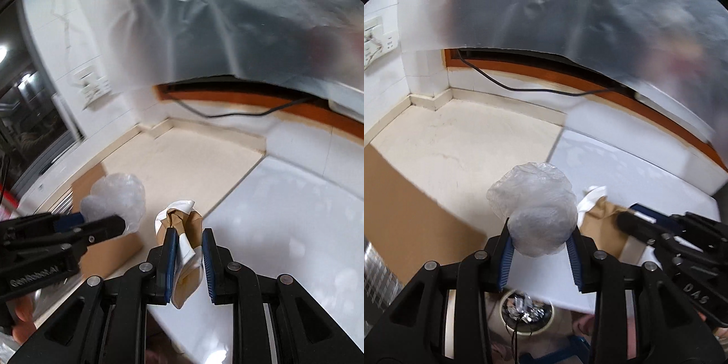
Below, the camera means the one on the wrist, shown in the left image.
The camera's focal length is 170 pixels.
Of the white slab @ (x=306, y=212) and the spot at (x=270, y=176), the one with the larger depth is the spot at (x=270, y=176).
Going straight from the spot at (x=261, y=233) to the white slab @ (x=306, y=212) covers 85 mm.
For the spot at (x=261, y=233) versus the spot at (x=70, y=199), closer to the camera is the spot at (x=261, y=233).
Checking the spot at (x=108, y=284) against the spot at (x=103, y=159), the farther from the camera turns out to be the spot at (x=103, y=159).
The estimated depth of the spot at (x=147, y=218) from the camera is 316 mm.
Straight-line distance, the spot at (x=147, y=218) to the spot at (x=82, y=121): 497 mm.
